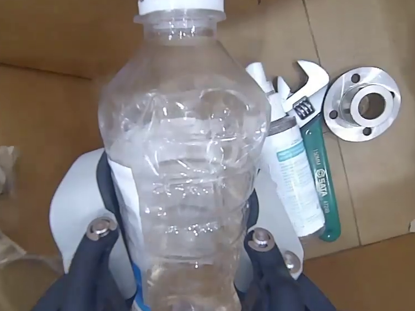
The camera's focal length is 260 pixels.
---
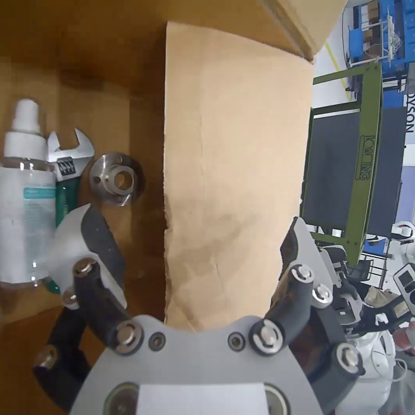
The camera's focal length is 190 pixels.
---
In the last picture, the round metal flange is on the left.
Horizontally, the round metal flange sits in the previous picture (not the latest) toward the right.
